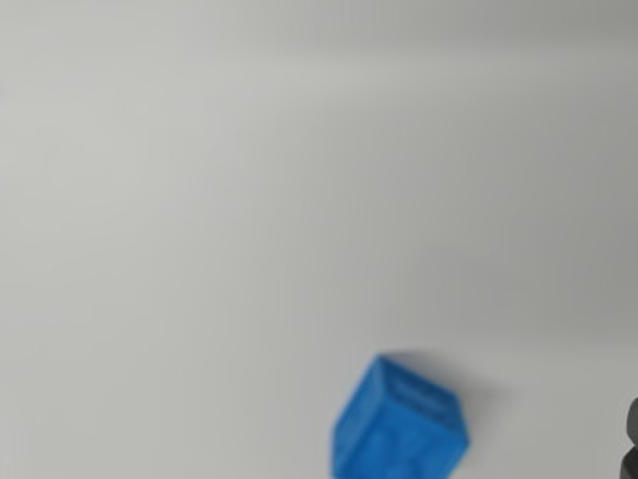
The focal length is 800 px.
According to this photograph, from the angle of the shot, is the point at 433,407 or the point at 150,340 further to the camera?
the point at 150,340

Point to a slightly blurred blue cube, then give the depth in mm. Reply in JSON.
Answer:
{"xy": [398, 437], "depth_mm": 421}

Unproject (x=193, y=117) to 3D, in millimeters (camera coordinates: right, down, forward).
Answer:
(-68, -66, 431)

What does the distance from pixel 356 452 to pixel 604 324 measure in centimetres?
15.5

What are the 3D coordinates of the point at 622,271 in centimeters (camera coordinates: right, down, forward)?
(16.7, 1.7, 44.0)

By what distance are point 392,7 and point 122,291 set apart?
0.218 meters

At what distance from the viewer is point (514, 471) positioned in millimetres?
474

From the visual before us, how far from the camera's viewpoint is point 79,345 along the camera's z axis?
0.468 metres

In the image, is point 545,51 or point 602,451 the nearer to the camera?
point 545,51

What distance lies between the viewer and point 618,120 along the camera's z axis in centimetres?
42.0

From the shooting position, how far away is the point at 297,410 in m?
0.471

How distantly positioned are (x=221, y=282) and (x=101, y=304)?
0.071 m

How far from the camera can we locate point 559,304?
0.447 meters

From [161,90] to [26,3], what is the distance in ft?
0.272

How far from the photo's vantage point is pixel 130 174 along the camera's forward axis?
44.0cm

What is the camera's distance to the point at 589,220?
434 mm

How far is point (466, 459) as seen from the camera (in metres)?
0.474

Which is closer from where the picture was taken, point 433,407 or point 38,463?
point 433,407
